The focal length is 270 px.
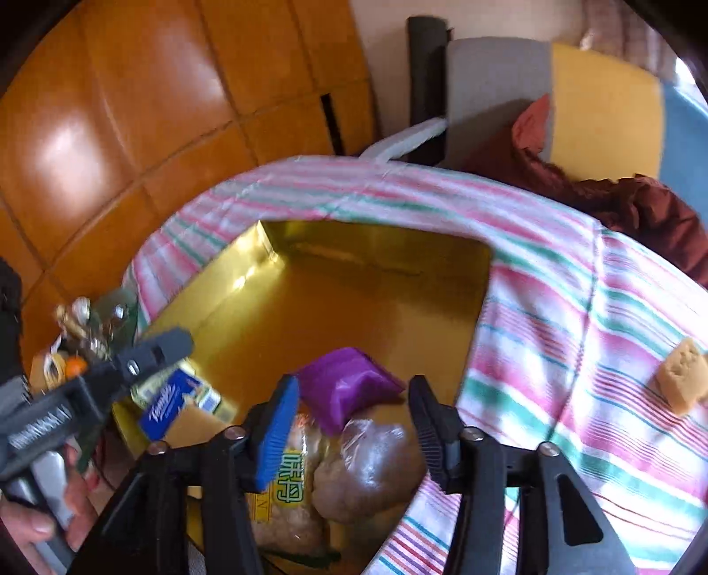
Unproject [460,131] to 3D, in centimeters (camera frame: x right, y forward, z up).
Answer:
(37.5, 73.5, 61.2)

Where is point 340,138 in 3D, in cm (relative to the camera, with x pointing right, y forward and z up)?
(-5.0, 103.2, 75.2)

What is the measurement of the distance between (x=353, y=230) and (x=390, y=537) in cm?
25.7

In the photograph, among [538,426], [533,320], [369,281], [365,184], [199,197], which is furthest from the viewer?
[199,197]

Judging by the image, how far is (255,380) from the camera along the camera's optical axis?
8.50 inches

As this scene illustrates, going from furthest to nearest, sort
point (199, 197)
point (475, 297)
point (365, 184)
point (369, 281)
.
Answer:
point (199, 197)
point (365, 184)
point (369, 281)
point (475, 297)

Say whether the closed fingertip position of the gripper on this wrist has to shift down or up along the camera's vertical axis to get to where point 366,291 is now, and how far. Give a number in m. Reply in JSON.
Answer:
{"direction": "up", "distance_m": 0.053}

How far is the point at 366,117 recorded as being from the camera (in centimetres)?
108.3

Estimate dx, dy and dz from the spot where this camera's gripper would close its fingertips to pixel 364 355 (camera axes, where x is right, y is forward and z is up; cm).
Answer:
(0.7, 4.7, 0.6)

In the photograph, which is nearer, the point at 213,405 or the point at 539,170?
the point at 213,405

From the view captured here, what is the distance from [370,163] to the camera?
19.11 inches

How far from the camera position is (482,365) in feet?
0.582

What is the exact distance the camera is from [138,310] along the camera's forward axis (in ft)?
1.078

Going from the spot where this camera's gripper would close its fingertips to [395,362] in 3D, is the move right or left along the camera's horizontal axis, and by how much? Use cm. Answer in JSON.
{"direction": "right", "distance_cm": 3.1}

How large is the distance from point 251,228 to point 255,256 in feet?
0.120

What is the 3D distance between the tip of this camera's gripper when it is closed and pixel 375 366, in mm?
46

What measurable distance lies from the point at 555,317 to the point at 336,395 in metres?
0.185

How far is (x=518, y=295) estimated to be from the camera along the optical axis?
0.206m

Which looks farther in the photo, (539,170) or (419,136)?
(419,136)

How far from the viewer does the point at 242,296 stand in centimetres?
29.4

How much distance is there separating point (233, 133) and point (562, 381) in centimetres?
100.8

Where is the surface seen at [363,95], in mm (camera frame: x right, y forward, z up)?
(57, 1014, 1033)

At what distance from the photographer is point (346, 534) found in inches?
4.82

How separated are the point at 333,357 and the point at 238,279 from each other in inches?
7.90

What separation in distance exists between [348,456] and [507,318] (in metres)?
0.163

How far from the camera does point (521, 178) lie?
1.541ft

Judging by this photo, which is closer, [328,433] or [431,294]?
[328,433]
